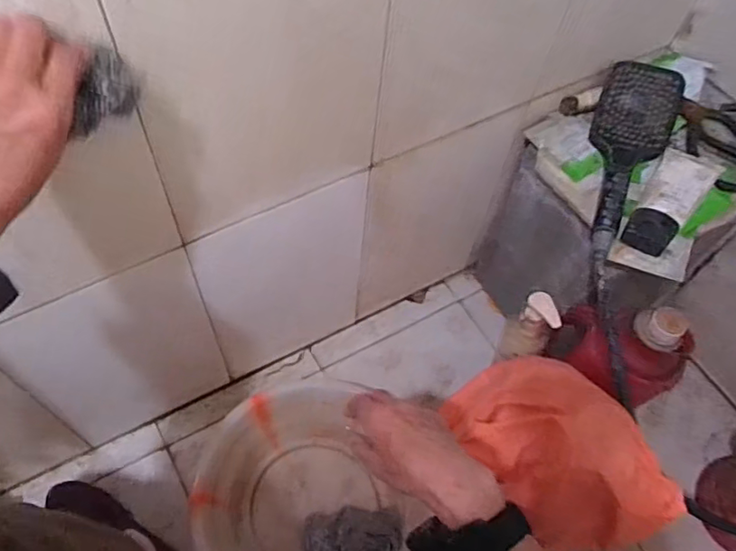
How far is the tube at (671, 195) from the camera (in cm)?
72.4
